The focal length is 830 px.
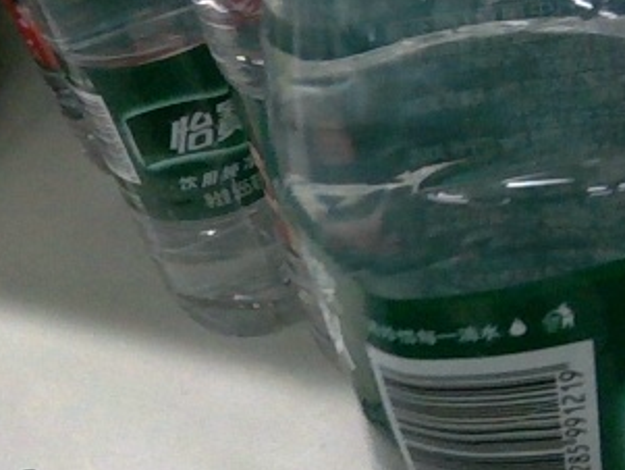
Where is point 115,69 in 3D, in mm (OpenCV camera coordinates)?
(-52, -43, 220)

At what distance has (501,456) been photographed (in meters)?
0.081

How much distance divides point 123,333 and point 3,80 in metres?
0.226

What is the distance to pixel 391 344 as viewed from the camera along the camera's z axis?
3.05 inches

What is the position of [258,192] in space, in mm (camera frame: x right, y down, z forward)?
(-16, -12, 250)

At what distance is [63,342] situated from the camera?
1.031 feet

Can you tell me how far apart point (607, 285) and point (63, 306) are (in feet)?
0.944

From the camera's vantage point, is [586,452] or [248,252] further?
[248,252]

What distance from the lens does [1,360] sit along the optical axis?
0.314m

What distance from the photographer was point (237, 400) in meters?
0.275

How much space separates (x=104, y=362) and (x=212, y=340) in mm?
41

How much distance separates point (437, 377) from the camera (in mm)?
77

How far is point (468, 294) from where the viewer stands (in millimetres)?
72

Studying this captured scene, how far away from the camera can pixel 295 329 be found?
292 millimetres

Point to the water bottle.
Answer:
(563, 308)

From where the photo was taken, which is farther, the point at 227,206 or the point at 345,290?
the point at 227,206
